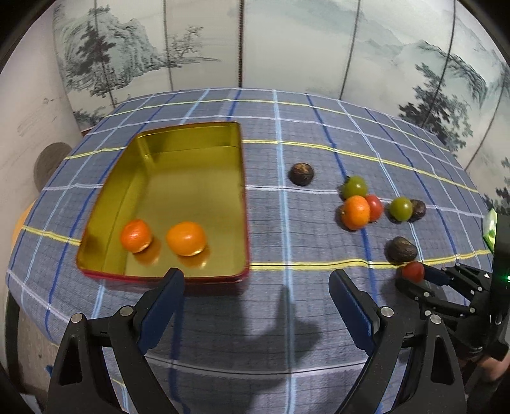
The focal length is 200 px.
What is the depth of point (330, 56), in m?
0.622
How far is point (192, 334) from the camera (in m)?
0.150
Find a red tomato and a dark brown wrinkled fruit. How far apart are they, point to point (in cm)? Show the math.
Red tomato: at (374, 203), depth ≈ 21.6 cm
Dark brown wrinkled fruit: at (302, 173), depth ≈ 25.4 cm
Difference across the image ≈ 9.8 cm
Depth difference = 25.4 − 21.6 = 3.8 cm
Straight-line distance = √(difference across the image² + depth difference²) = √(9.8² + 3.8²) = 10.5 cm
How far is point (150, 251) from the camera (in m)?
0.197
